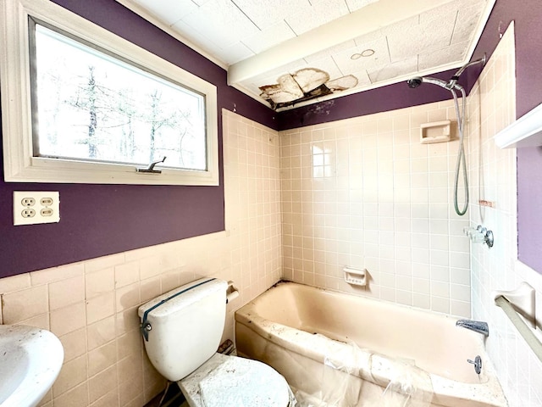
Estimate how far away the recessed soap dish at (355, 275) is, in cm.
193.8
